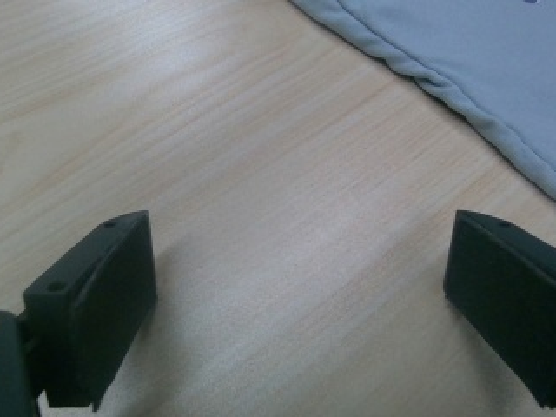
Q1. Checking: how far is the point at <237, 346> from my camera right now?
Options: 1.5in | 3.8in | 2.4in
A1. 3.8in

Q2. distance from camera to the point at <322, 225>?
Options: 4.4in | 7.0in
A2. 4.4in

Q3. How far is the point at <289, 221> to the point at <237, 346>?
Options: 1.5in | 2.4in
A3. 1.5in

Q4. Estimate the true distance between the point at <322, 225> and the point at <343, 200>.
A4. 0.4in

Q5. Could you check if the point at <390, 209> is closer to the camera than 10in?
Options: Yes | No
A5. Yes

